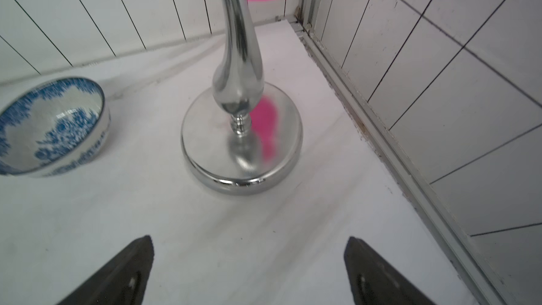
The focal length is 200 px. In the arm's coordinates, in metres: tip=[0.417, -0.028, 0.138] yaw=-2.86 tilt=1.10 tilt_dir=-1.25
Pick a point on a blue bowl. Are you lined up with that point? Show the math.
Blue bowl: pixel (48, 134)
Going straight down, the gripper lands at: (259, 272)
Offset right in the picture ≈ -0.258 m
Offset up in the picture ≈ 0.131 m
Picture right, in the arm's axes = (cos(yaw), sin(yaw)) = (cos(-2.86), sin(-2.86)) = (-0.961, -0.278)
Picture up, in the arm's axes = (-sin(yaw), cos(yaw)) = (0.278, -0.961)
Move = offset right × picture right + offset up × picture up = -0.258 × (-0.961, -0.278) + 0.131 × (0.278, -0.961) = (0.284, -0.054) m
Goal = tip + move = (0.417, -0.028) + (0.284, -0.054) = (0.701, -0.082) m
Distance to move = √(0.284² + (-0.054)²) = 0.289 m
Lined up (within 0.02 m)? 0.289 ≥ 0.02, so no
